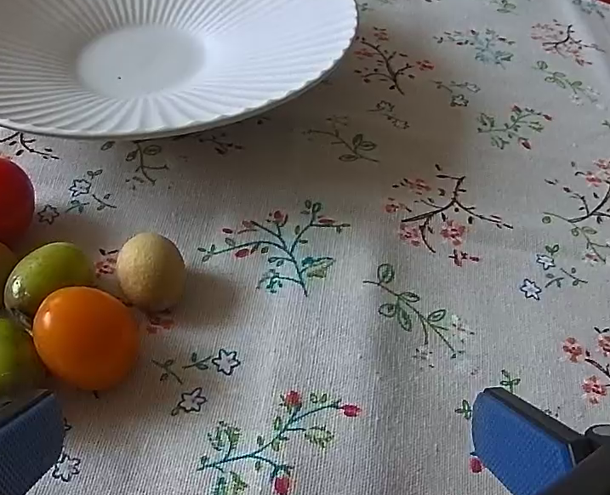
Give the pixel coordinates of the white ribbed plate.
(145, 43)
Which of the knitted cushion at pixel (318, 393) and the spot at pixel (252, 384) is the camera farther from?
No knitted cushion in view.
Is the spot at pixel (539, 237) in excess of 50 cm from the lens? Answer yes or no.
No.
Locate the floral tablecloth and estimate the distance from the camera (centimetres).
(528, 264), 25.3 cm
